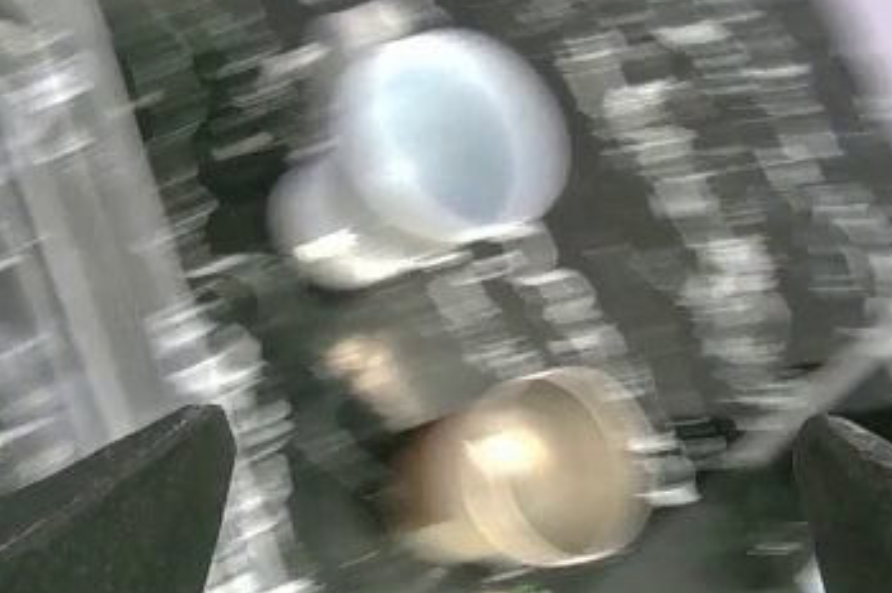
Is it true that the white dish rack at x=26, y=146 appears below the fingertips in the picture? no
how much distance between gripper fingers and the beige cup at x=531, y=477 12.0 in
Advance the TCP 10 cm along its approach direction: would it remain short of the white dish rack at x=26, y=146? yes
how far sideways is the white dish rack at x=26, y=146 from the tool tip left: 7.8 in
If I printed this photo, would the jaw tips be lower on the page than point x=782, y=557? no
